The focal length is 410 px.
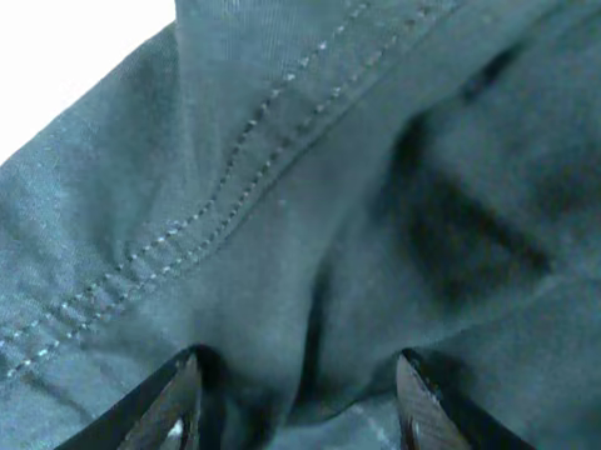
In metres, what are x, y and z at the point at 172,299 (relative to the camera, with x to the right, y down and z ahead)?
(-0.028, 0.016, 0.089)

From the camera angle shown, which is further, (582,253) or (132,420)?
(582,253)

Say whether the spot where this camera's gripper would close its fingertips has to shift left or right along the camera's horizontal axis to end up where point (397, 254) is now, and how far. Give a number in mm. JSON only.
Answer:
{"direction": "right", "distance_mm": 24}

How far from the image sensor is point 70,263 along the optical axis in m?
0.084

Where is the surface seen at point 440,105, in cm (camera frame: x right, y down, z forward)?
(3.3, -2.8, 9.5)

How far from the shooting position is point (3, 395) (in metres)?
0.084

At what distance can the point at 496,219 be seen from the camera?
0.321 feet

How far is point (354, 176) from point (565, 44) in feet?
0.200

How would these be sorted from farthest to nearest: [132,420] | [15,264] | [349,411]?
[349,411] → [15,264] → [132,420]

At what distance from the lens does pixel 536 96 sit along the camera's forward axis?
0.097 m

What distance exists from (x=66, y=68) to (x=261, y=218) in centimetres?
5.4

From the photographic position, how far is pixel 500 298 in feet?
0.324

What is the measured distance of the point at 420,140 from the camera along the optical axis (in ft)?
0.312

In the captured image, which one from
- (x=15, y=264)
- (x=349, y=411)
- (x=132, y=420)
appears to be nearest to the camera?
(x=132, y=420)

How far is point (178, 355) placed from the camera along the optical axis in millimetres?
88

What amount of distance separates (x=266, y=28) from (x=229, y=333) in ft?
0.218

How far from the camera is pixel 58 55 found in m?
0.088

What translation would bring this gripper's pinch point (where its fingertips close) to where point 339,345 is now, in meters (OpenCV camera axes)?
(0.010, -0.006, 0.000)

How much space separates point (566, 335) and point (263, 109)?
0.095 metres

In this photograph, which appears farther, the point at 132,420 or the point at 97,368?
the point at 97,368

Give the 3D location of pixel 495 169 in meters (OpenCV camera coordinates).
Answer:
(0.047, -0.013, 0.097)

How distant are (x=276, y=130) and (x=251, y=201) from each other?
0.016 m

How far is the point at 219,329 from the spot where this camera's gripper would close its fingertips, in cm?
2.1

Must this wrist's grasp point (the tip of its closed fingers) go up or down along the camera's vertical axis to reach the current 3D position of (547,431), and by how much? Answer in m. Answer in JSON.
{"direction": "down", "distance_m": 0.022}

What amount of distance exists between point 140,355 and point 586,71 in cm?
12.5

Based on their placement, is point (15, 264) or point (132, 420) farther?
point (15, 264)

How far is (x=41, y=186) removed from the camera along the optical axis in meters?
0.082
